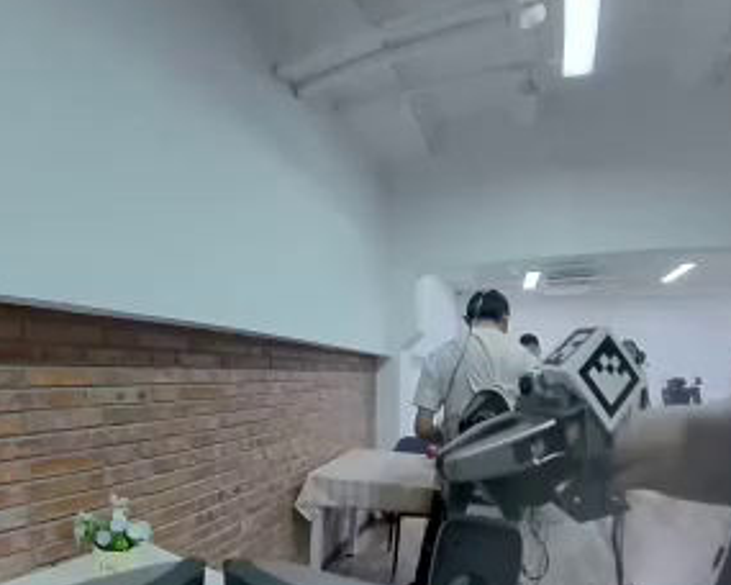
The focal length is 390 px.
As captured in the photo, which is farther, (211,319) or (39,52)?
(211,319)

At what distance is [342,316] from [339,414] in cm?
67.9

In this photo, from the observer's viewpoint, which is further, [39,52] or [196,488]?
[196,488]

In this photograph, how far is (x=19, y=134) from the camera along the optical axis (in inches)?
23.93

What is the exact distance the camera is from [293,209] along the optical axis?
1899 mm

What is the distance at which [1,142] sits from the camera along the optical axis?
0.563m

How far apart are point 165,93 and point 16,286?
84.9 cm

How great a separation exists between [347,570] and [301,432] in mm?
1053

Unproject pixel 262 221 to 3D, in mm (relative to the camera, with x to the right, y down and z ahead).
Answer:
(-404, -300, 1587)

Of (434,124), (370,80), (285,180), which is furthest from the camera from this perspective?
(434,124)

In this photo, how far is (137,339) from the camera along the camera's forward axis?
101.1cm

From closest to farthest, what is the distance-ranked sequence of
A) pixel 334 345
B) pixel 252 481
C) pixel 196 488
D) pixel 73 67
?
1. pixel 73 67
2. pixel 196 488
3. pixel 252 481
4. pixel 334 345

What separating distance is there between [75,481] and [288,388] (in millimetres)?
1232

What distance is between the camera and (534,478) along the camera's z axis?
1.159 feet

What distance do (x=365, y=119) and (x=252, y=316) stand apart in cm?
223.6

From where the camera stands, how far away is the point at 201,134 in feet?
4.168

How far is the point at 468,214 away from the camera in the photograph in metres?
3.535

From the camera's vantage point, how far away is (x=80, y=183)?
29.80 inches

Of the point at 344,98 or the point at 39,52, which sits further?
the point at 344,98

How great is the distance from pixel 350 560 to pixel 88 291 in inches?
96.70

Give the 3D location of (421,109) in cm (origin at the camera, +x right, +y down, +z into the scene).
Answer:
(51.5, -147.8, 329.6)

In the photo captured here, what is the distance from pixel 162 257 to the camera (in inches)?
39.25

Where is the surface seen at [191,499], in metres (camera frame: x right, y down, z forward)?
(-0.563, 0.718, 1.115)
